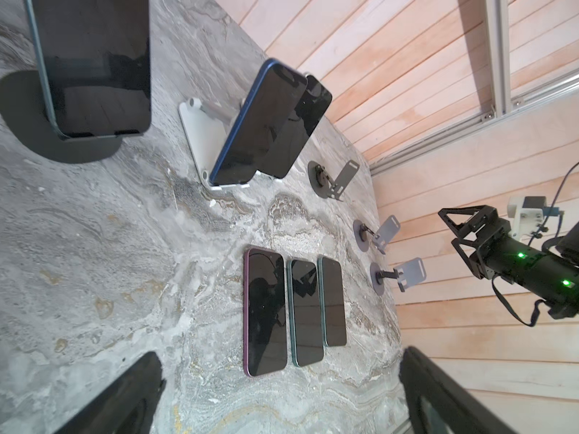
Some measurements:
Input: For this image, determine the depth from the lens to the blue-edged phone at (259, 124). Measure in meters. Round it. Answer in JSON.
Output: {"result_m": 0.27}
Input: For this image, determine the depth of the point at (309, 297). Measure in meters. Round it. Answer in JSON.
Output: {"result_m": 0.40}
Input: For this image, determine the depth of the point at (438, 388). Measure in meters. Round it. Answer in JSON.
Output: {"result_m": 0.07}
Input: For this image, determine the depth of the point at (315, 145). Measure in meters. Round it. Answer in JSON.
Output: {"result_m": 0.60}
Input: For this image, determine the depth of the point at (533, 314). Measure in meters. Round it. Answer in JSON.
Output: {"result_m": 0.45}
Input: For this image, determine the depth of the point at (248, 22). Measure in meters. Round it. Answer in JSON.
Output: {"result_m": 0.48}
